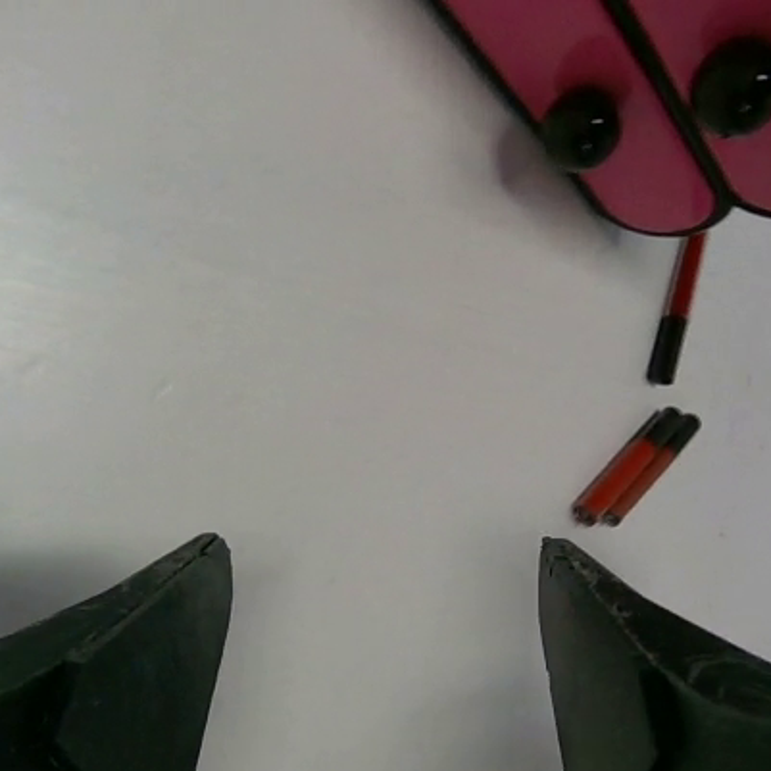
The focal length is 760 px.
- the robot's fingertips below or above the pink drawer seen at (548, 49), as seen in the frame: below
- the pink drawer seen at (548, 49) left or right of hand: right
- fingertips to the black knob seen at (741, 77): 21 centimetres
